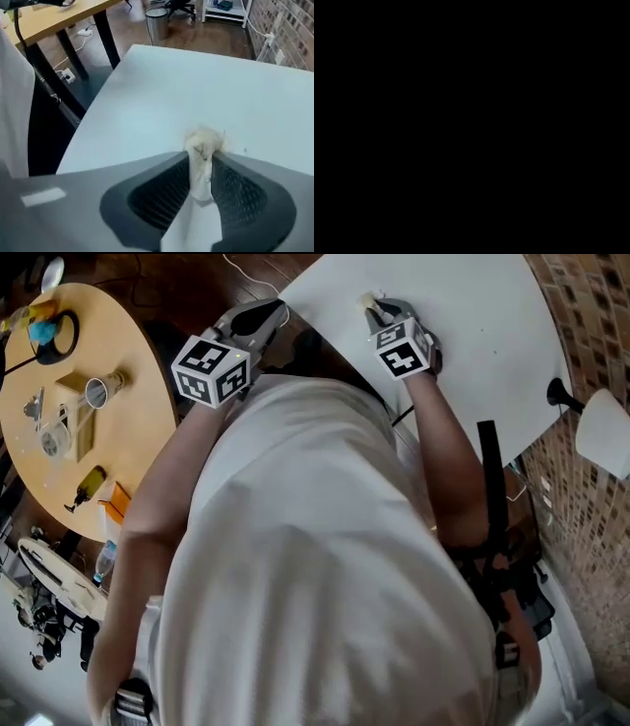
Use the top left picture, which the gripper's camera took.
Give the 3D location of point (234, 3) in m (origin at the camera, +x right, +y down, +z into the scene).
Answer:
(1.008, -1.681, 1.331)

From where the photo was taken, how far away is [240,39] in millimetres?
1291

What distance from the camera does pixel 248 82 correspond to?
0.144m

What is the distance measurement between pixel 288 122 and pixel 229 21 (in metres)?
2.107

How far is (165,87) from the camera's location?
159mm

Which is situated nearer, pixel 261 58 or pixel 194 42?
pixel 261 58

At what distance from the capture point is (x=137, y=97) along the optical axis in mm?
158

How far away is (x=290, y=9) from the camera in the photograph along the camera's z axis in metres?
0.425

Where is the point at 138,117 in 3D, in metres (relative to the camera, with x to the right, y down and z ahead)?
(-0.018, -0.008, 0.148)

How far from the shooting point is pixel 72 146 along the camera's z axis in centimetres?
14.5

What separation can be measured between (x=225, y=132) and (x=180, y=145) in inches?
1.67

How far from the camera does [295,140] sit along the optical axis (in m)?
0.106

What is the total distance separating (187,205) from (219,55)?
0.183 metres

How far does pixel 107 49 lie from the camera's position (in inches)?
33.34

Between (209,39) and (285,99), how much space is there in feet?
5.182

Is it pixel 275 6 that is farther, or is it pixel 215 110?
pixel 275 6

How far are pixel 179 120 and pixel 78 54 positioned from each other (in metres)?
1.753

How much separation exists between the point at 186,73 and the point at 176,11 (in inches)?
86.11

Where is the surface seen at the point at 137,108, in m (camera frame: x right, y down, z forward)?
(-0.020, -0.017, 0.152)

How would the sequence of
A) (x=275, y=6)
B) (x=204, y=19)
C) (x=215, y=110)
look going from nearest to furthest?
(x=215, y=110)
(x=275, y=6)
(x=204, y=19)

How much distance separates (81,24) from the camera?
1.772 m

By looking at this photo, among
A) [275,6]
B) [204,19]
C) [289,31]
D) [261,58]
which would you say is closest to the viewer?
[289,31]

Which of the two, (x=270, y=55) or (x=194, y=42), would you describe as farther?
(x=194, y=42)
